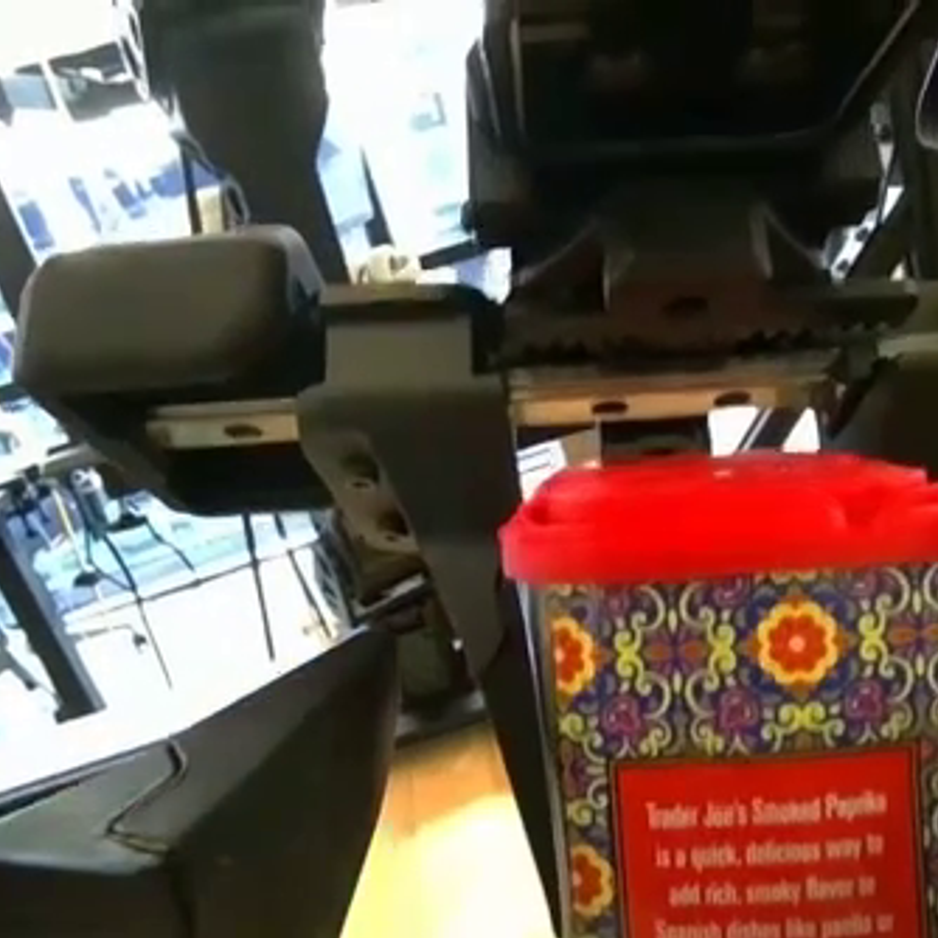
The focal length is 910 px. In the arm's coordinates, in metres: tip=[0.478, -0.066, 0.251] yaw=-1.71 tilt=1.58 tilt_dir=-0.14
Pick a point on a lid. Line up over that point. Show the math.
Lid: pixel (742, 512)
Where the gripper would land: (642, 673)
Error right in the picture ≈ 0.014 m
Error up in the picture ≈ -0.017 m (measured in the arm's xy plane; from this camera angle, the point appears above the landing spot)
Picture right, in the arm's axes = (cos(yaw), sin(yaw)) = (cos(-1.71), sin(-1.71)) = (-0.139, -0.990)
Picture up, in the arm's axes = (-sin(yaw), cos(yaw)) = (0.990, -0.139)
Move = error right × picture right + error up × picture up = 0.014 × (-0.139, -0.990) + (-0.017) × (0.990, -0.139) = (-0.019, -0.011) m
Target = tip + move = (0.478, -0.066) + (-0.019, -0.011) = (0.459, -0.077) m
Distance to move = √((-0.019)² + (-0.011)²) = 0.022 m
Lined up before moving (within 0.02 m)? 0.022 ≥ 0.02, so no
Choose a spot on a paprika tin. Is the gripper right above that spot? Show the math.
Paprika tin: pixel (748, 759)
Where the gripper would land: (642, 673)
Error right in the picture ≈ 0.008 m
Error up in the picture ≈ -0.024 m
Picture right, in the arm's axes = (cos(yaw), sin(yaw)) = (cos(-1.71), sin(-1.71)) = (-0.139, -0.990)
Picture up, in the arm's axes = (-sin(yaw), cos(yaw)) = (0.990, -0.139)
Move = error right × picture right + error up × picture up = 0.008 × (-0.139, -0.990) + (-0.024) × (0.990, -0.139) = (-0.025, -0.005) m
Target = tip + move = (0.478, -0.066) + (-0.025, -0.005) = (0.453, -0.071) m
Distance to move = √((-0.025)² + (-0.005)²) = 0.025 m
Lined up (within 0.02 m)? 0.025 ≥ 0.02, so no
